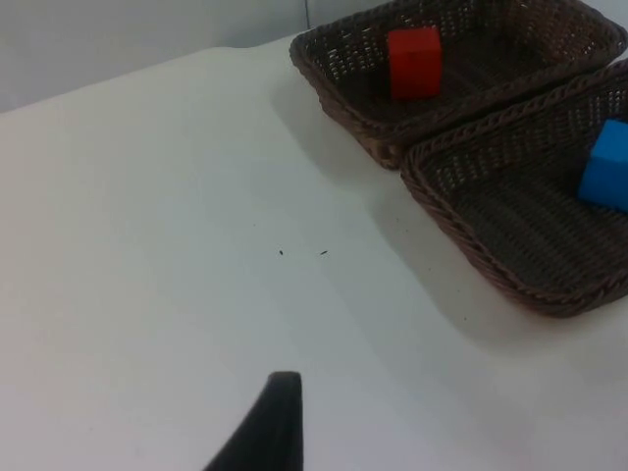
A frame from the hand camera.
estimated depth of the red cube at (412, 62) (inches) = 22.9
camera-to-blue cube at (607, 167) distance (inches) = 18.9
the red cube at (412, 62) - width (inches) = 1.9
